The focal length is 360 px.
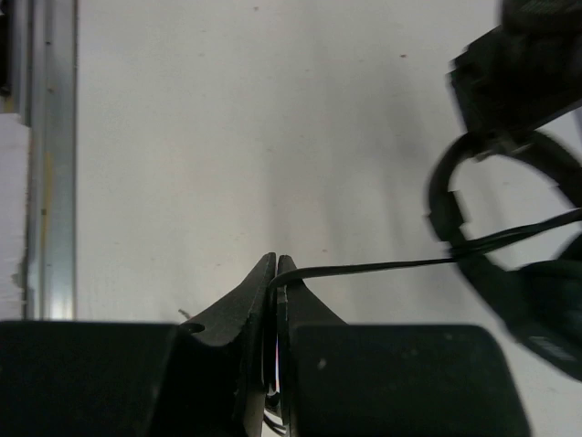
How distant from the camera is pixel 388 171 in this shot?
451mm

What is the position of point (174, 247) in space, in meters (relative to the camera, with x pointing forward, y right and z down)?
(0.367, -0.120, 0.030)

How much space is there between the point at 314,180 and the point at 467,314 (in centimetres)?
24.5

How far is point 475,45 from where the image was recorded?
245 mm

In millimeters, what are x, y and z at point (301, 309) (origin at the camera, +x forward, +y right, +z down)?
(89, 3, 23)

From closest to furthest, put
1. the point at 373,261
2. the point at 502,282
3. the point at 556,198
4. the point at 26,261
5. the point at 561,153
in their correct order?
the point at 502,282, the point at 561,153, the point at 26,261, the point at 373,261, the point at 556,198

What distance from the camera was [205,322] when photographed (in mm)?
79

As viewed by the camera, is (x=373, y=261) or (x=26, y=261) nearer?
(x=26, y=261)

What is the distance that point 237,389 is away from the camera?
0.056 metres

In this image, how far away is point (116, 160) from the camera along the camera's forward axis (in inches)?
14.83

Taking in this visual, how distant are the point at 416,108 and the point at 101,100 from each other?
1.282 ft

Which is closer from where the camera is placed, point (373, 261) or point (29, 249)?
point (29, 249)

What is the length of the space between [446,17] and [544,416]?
563mm

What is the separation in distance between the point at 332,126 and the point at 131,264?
0.923ft

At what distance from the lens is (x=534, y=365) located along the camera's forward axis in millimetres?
429

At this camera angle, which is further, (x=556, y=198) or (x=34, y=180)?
(x=556, y=198)

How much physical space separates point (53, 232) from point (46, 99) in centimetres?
14.9

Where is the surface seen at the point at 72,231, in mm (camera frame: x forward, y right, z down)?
(350, -216, 13)

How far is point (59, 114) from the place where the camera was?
379 millimetres

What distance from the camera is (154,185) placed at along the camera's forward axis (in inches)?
14.94

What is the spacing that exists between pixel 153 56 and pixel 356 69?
25.7cm

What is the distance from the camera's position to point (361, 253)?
41.4cm

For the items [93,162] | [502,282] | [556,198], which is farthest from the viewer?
[556,198]
